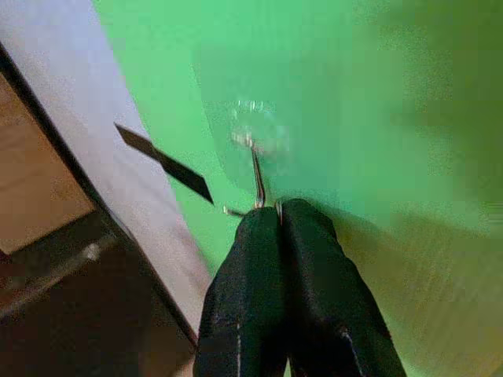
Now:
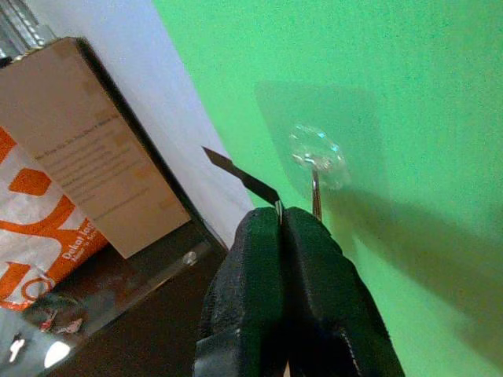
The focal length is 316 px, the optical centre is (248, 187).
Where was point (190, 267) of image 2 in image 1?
[90, 261]
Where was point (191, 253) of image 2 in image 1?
[93, 246]
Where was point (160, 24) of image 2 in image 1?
out of view
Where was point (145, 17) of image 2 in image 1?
out of view
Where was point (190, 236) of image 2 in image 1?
[91, 228]
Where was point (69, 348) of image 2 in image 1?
out of view
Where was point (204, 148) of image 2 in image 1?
[117, 126]
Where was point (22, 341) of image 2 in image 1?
out of view
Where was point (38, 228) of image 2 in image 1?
out of view
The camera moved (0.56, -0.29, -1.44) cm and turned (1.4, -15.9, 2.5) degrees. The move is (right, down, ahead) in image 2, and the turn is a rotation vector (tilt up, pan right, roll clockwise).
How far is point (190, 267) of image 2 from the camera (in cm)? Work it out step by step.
Same point in image 1: (90, 261)
Lens distortion: small
Without the rotation = (90, 261) rotated by (-1.4, 15.9, -2.5) degrees = (191, 267)
Parallax in x = 191 - 190 = 1 px, too small to triangulate
Depth by eye ≈ 58.6 cm
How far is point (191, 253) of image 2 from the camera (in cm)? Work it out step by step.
Same point in image 1: (93, 246)
Lens distortion: small
Without the rotation = (93, 246) rotated by (-1.4, 15.9, -2.5) degrees = (193, 253)
Parallax in x = 193 - 191 = 2 px, too small to triangulate
Depth by eye ≈ 59.8 cm
